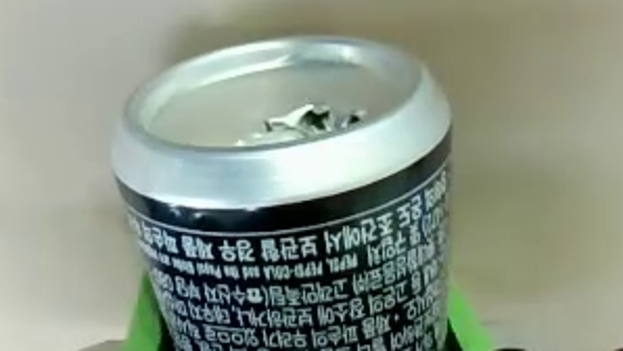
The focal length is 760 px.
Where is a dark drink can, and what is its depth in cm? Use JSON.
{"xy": [283, 161], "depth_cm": 9.5}
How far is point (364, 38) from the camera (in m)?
0.133
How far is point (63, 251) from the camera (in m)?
0.153
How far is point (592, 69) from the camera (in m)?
0.134
